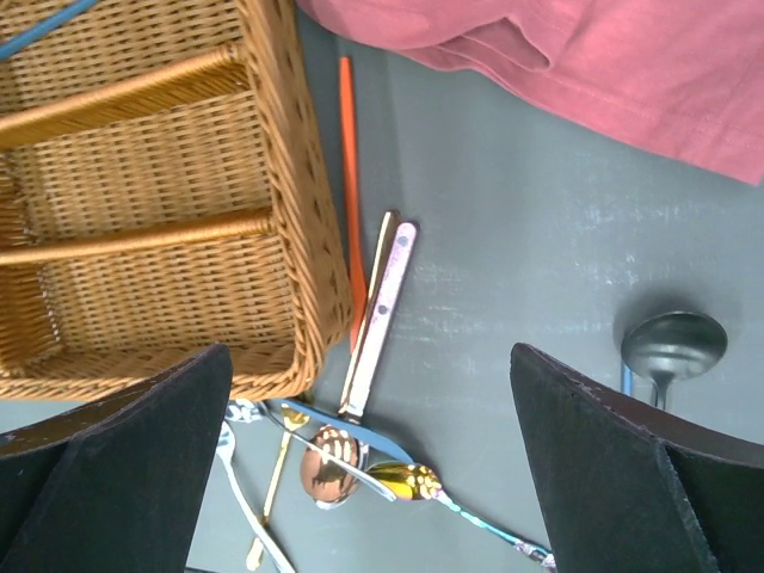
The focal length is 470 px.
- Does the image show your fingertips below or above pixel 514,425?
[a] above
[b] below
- [a]
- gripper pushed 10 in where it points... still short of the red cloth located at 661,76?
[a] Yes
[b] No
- [b]
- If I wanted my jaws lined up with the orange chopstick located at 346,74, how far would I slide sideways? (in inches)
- left: 0.7 in
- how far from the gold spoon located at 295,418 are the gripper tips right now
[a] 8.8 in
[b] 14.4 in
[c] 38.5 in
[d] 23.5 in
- [a]
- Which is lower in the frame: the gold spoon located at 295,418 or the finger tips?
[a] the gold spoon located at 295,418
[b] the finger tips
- [a]
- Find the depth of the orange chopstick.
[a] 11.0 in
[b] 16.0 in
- [a]
